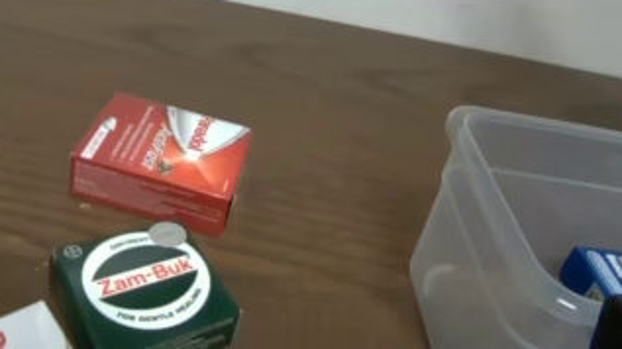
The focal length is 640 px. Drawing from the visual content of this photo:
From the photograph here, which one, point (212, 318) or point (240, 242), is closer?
point (212, 318)

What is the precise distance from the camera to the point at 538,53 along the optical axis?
0.665 meters

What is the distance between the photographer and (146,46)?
1.614 ft

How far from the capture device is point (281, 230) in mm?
368

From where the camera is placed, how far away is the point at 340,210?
0.395m

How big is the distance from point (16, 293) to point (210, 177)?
109mm

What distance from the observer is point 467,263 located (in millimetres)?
287

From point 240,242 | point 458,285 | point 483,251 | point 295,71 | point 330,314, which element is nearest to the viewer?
point 483,251

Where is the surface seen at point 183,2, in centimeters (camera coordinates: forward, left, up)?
(57.1, 11.8, 15.8)

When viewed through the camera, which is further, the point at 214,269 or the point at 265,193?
the point at 265,193

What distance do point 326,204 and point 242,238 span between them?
6.6 centimetres

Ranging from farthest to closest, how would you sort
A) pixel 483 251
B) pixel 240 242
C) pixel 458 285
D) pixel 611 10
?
pixel 611 10, pixel 240 242, pixel 458 285, pixel 483 251

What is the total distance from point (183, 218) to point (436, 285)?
0.134m

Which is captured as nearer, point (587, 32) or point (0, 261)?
point (0, 261)

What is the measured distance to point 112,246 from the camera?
11.49 inches

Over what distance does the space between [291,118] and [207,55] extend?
0.096m

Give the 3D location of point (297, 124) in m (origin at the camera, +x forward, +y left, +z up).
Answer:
(0.458, 0.011, 0.036)

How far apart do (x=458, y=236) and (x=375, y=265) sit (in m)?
0.079

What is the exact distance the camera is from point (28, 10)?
48.6 cm

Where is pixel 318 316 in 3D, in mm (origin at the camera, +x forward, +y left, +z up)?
(326, -3, -70)

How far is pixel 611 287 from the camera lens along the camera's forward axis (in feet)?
1.126

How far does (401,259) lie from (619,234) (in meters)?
0.123

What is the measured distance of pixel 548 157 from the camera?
333 millimetres
